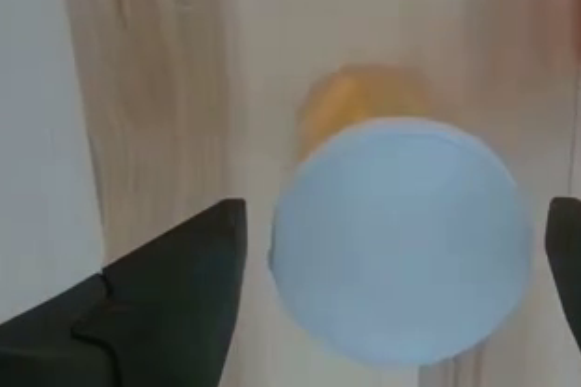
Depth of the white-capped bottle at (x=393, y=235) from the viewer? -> 0.099 m
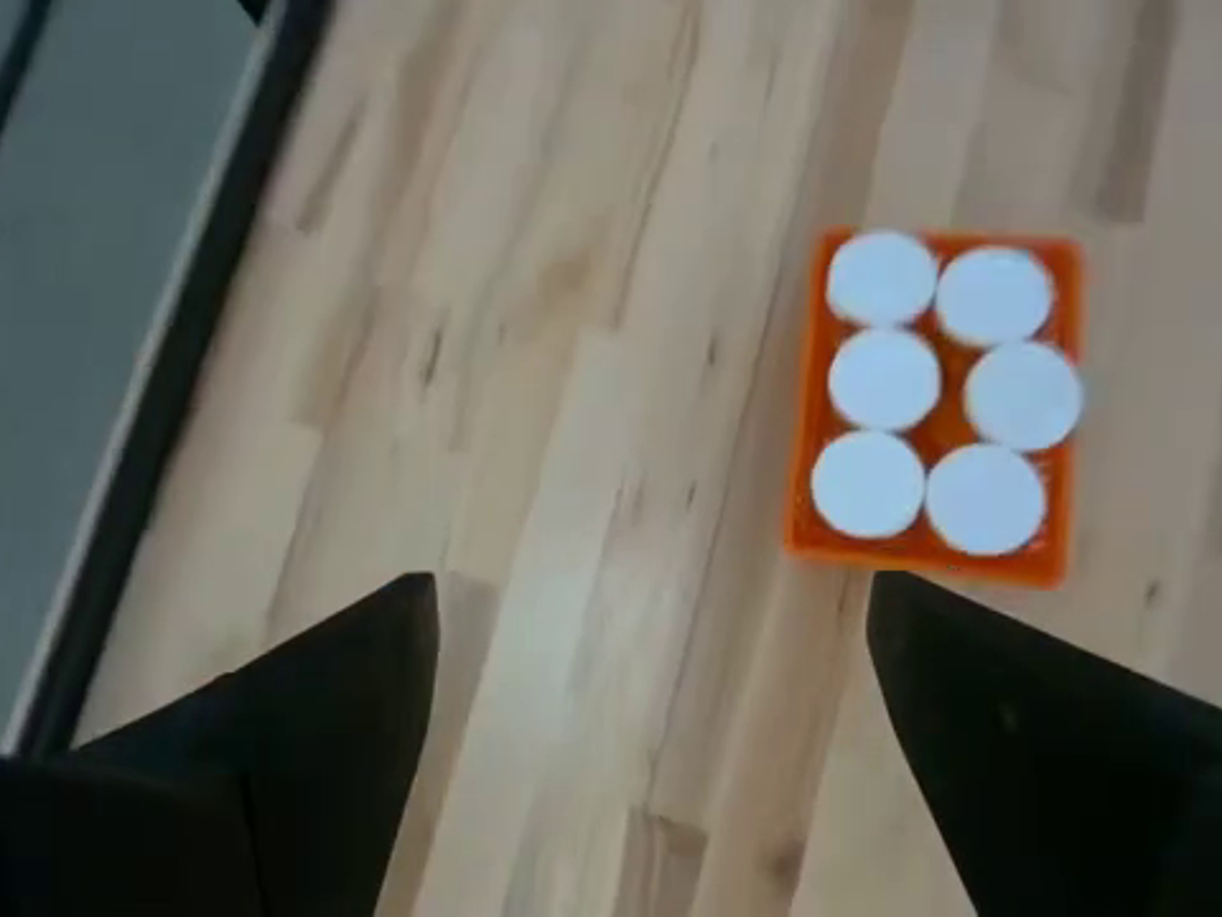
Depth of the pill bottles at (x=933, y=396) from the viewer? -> 0.342 m
